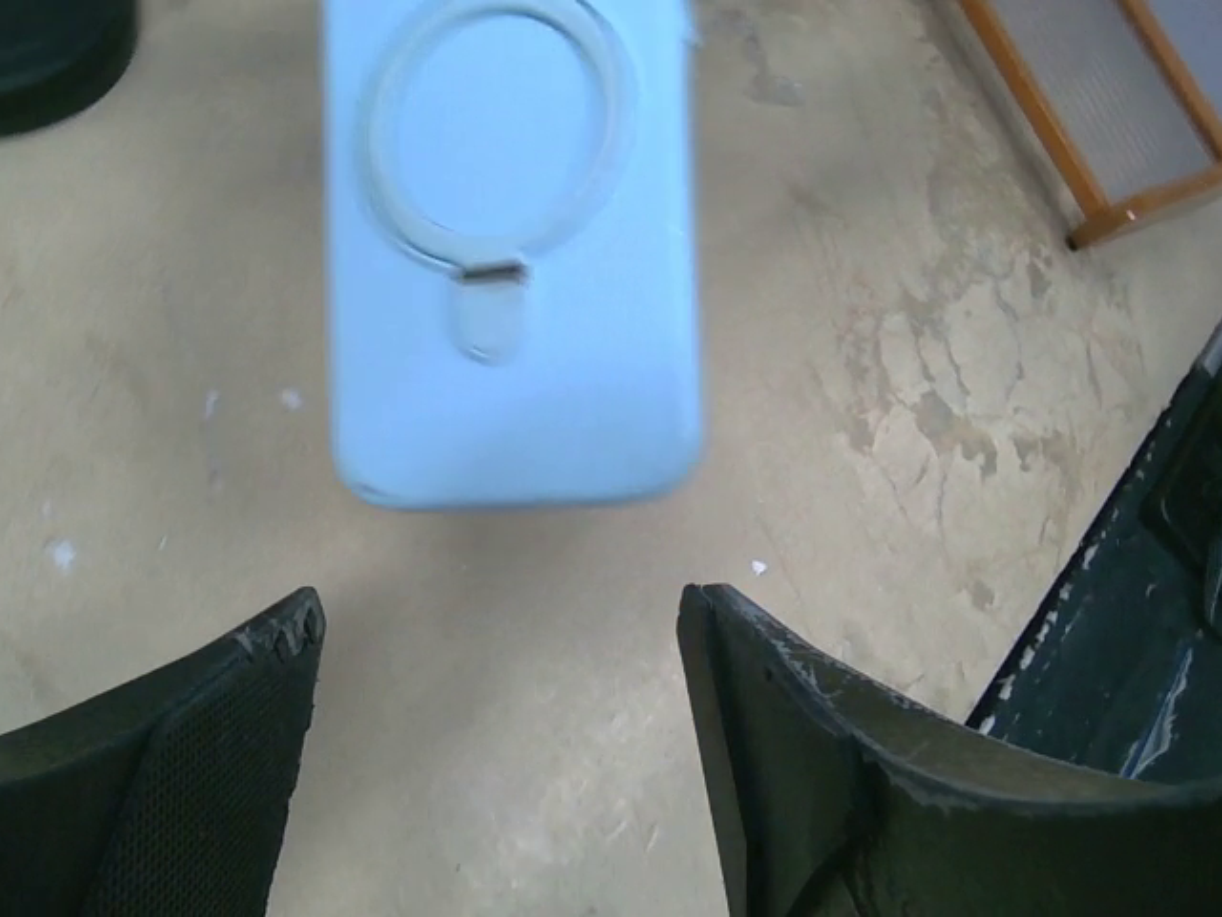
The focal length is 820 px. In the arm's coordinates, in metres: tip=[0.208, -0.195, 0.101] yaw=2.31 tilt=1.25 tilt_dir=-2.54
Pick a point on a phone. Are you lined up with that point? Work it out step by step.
Phone: at (506, 106)
Going straight down, the gripper lands at: (403, 673)
Offset right in the picture ≈ -0.015 m (measured in the arm's xy plane; from this camera angle, the point appears right of the landing spot)
Offset up in the picture ≈ 0.088 m
Picture right, in the arm's axes = (cos(yaw), sin(yaw)) = (cos(2.31), sin(2.31)) = (-0.674, 0.739)
Picture up, in the arm's axes = (-sin(yaw), cos(yaw)) = (-0.739, -0.674)
Move = offset right * picture right + offset up * picture up = -0.015 * (-0.674, 0.739) + 0.088 * (-0.739, -0.674) = (-0.055, -0.070) m
Goal = tip + move = (0.208, -0.195) + (-0.055, -0.070) = (0.153, -0.265) m
Distance to move = sqrt((-0.055)^2 + (-0.070)^2) = 0.089 m
Lined up (within 0.02 m)? 0.089 >= 0.02, so no
